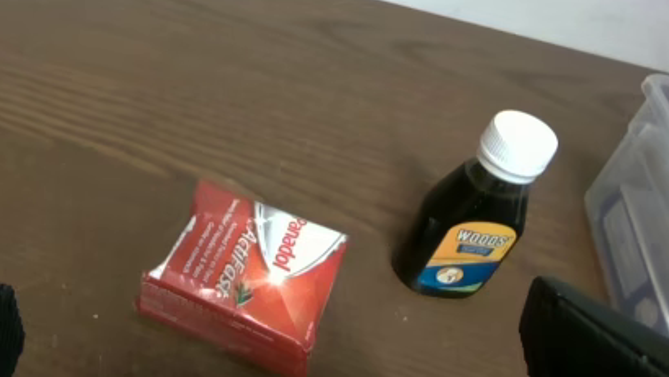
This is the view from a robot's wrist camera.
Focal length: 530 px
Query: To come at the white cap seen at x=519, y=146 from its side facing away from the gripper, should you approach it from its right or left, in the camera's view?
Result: Right
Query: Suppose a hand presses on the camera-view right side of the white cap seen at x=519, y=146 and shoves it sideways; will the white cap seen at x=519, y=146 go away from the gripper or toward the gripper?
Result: Toward the gripper
